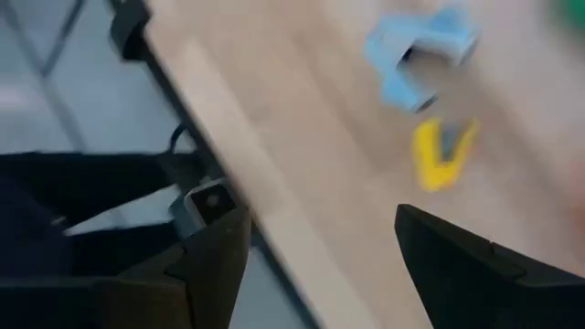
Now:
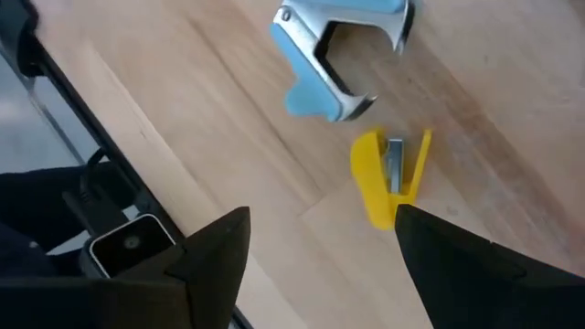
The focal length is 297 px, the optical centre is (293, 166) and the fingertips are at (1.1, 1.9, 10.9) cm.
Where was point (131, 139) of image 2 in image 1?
[216, 120]
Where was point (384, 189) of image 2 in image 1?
[433, 164]
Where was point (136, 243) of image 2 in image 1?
[215, 202]
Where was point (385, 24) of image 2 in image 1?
[455, 44]
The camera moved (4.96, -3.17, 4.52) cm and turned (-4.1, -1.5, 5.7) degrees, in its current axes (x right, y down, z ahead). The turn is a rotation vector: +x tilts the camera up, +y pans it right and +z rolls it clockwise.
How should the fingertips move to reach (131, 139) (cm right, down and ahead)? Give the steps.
Match in image 1: (216, 120)
Lens distortion: small
Corrected for the turn = (216, 120) rotated by (4.1, 1.5, -5.7) degrees = (218, 106)
Shift in x = 218 − 131 = 87 px
Pixels from centre = 218 − 293 = -75 px
Depth = (focal length × move right − pixels from centre × move ahead) ÷ shift = (297 × 4.96 − (-75) × 4.52) ÷ 87 = (1473.12 − (-339)) ÷ 87 = 1812.12 ÷ 87 = 20.8 cm
Right of the camera ≈ -11.5 cm
Down from the camera ≈ -1.9 cm
Offset = (right, down, depth) − fingertips = (-11.5, -1.9, 20.8) − (1.1, 1.9, 10.9) = (-12.6, -3.8, 9.9) cm
Would closing now pinch that exact spot? no
